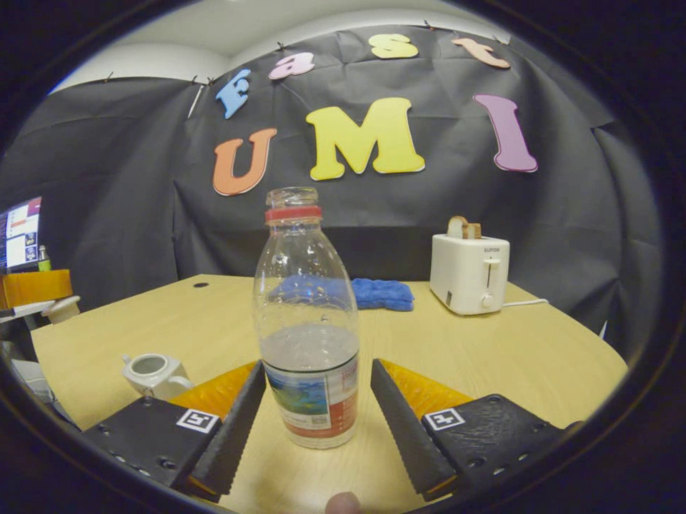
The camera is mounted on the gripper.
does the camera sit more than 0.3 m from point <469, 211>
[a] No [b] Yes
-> b
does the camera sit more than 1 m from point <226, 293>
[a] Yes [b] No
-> b
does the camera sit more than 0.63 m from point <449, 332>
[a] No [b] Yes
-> a
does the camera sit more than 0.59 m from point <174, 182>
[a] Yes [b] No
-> a
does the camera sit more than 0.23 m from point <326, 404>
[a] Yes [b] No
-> b
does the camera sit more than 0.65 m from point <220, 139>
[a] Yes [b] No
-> a
